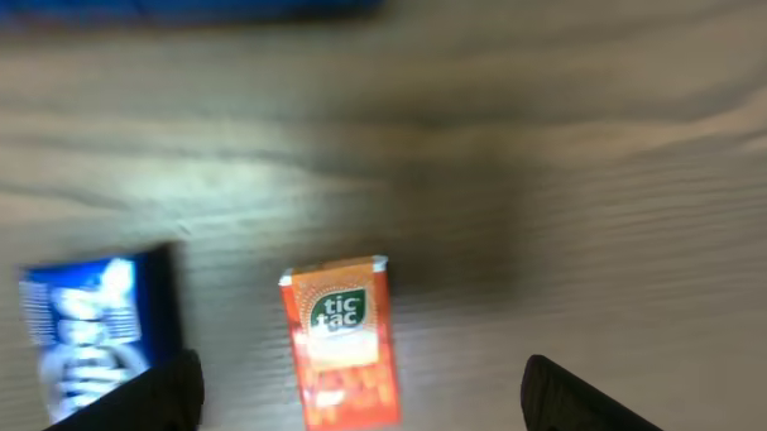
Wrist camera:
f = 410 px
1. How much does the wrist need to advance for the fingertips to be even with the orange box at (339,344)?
Something like 5.2 centimeters.
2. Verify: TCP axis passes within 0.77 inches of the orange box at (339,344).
No.
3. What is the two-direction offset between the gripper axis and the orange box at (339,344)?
Shift 0.8 centimeters to the left and 3.7 centimeters down.
